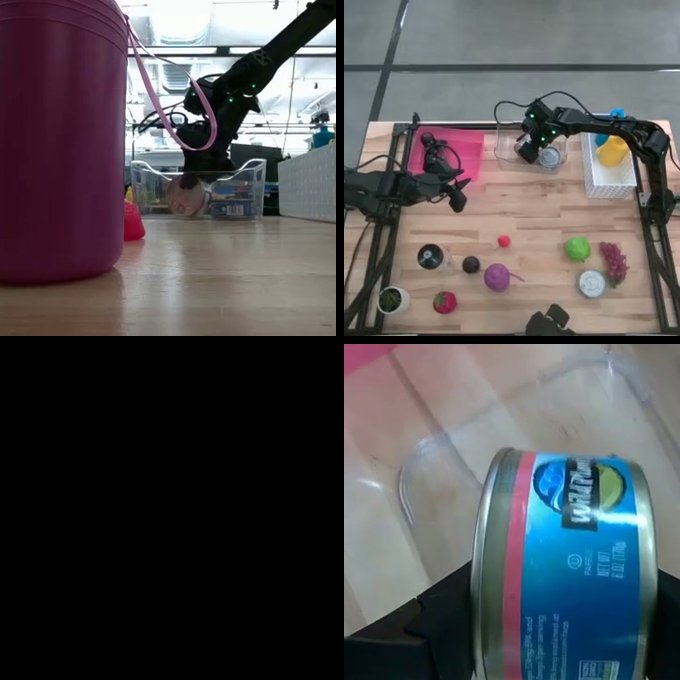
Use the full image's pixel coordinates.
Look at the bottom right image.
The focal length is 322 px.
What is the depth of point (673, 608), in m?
0.07
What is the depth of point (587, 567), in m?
0.08
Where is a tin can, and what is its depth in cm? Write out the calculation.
Position in the image: (560, 576)
Edge pixels: (471, 573), (656, 573)
Apparent size = 656 - 471 = 185 px
Physical size ~ 4.5 cm
Distance = focal length * physical size / apparent size = 322 * 4.5 / 185 = 7.8 cm
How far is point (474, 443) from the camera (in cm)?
17.8
